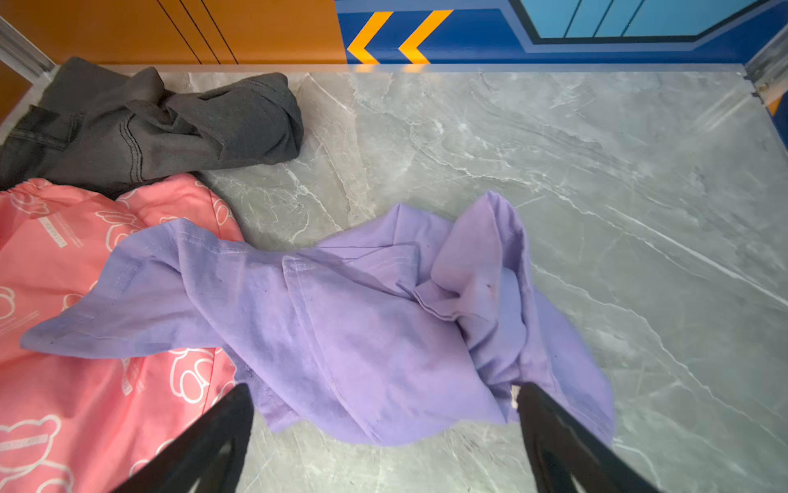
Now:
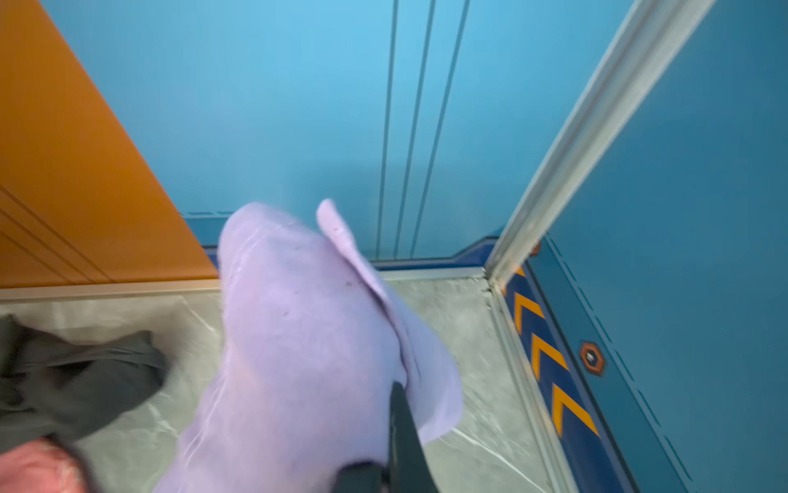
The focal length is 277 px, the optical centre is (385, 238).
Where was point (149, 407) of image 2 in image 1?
[287, 171]
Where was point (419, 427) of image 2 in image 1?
moved
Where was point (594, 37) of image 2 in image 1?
out of view
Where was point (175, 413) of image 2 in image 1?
[314, 180]
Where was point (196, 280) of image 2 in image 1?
[323, 64]
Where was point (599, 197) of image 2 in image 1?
out of view
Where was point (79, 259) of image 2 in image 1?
[205, 16]
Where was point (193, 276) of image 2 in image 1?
[320, 59]
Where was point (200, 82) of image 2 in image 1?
out of view
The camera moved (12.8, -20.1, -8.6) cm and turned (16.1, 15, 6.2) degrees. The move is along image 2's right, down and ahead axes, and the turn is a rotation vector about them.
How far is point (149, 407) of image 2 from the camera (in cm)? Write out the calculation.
In image 1: (287, 171)
Lens distortion: small, but non-square pixels can throw off triangulation
Estimated depth: about 41.2 cm
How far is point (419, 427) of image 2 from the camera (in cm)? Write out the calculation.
In image 1: it moved, so can't triangulate
Estimated depth: about 10.9 cm
